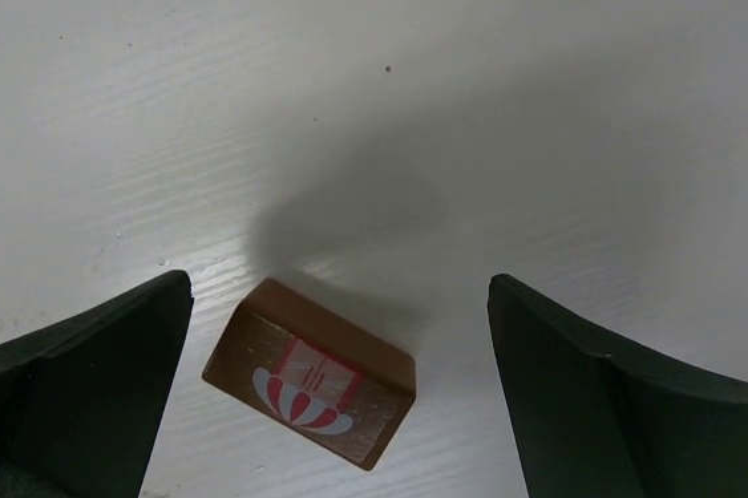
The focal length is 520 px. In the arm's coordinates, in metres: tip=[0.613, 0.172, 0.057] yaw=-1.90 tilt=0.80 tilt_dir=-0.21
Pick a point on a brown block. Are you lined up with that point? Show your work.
Brown block: at (308, 372)
Spot straight below the gripper: (352, 267)
Offset right in the picture ≈ -0.009 m
Offset up in the picture ≈ -0.026 m
Picture right, in the arm's axes = (cos(yaw), sin(yaw)) = (cos(-1.90), sin(-1.90)) = (-0.323, -0.946)
Picture up, in the arm's axes = (-sin(yaw), cos(yaw)) = (0.946, -0.323)
Move = offset right × picture right + offset up × picture up = -0.009 × (-0.323, -0.946) + (-0.026) × (0.946, -0.323) = (-0.022, 0.017) m
Target = tip + move = (0.613, 0.172) + (-0.022, 0.017) = (0.591, 0.189) m
Distance to move = √((-0.022)² + 0.017²) = 0.028 m
Lined up (within 0.02 m)? 0.028 ≥ 0.02, so no
